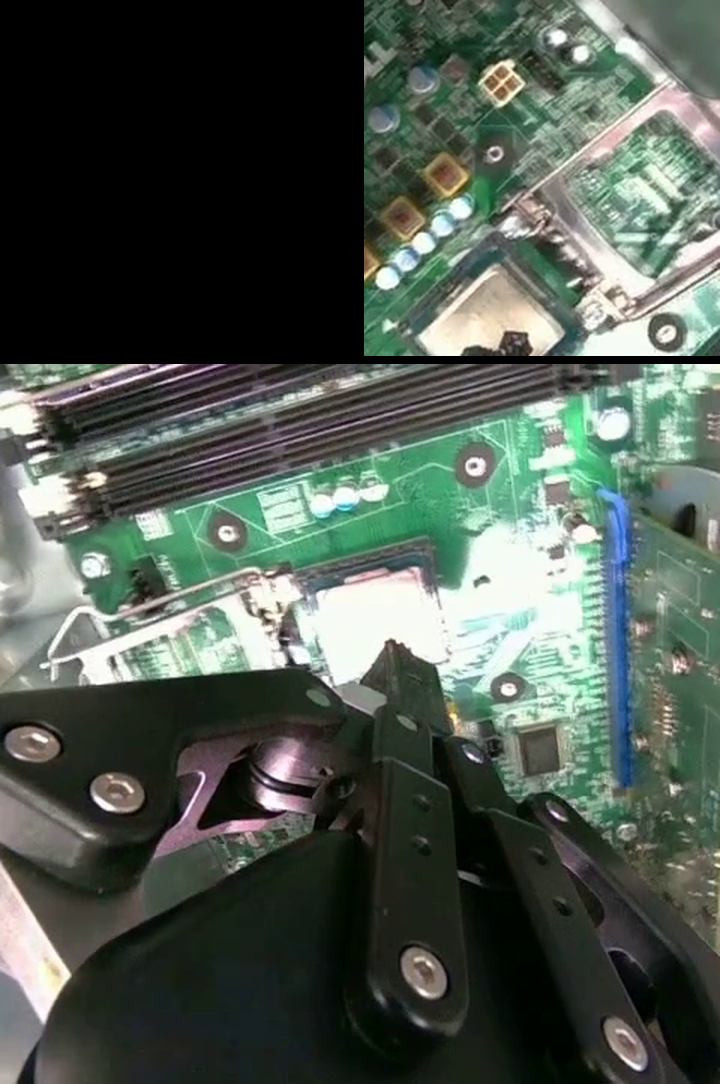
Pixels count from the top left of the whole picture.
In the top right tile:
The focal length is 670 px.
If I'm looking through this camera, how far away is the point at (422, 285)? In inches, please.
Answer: It's roughly 8.1 in from the lens.
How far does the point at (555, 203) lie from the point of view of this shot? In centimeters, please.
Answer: I'd estimate 20.7 cm.
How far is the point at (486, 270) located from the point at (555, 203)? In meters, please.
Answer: Roughly 0.029 m in a straight line.
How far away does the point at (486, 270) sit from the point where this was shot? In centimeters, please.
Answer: Somewhere near 20.1 cm.
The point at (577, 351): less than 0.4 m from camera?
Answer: yep
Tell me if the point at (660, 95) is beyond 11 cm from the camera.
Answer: yep
